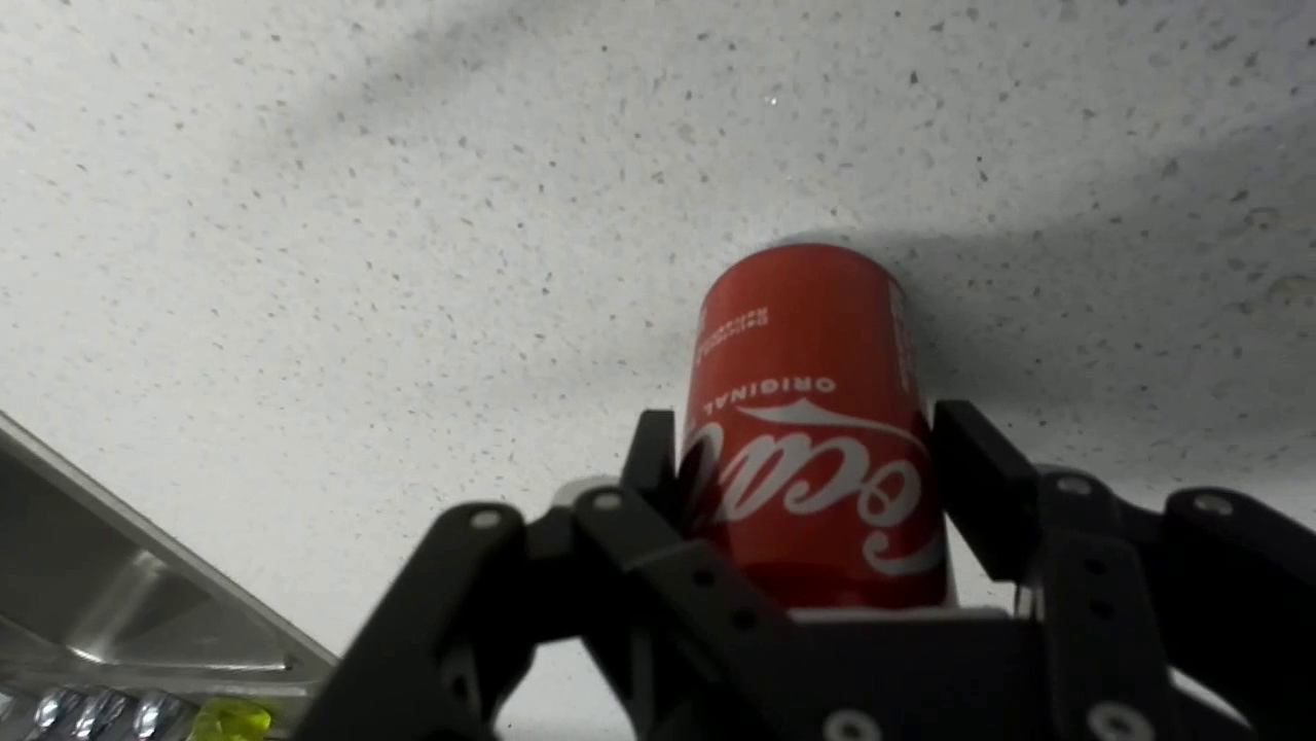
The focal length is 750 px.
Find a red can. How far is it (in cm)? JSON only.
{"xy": [807, 340], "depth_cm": 16.0}
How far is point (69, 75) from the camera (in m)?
0.22
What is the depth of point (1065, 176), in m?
0.17
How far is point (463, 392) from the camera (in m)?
0.28
